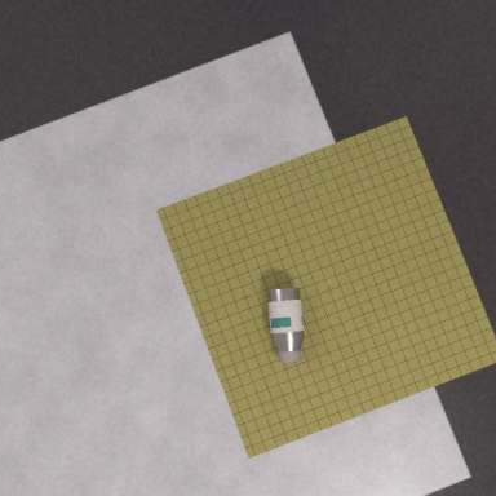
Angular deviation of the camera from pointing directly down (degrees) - 5°
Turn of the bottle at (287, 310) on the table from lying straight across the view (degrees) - 85°
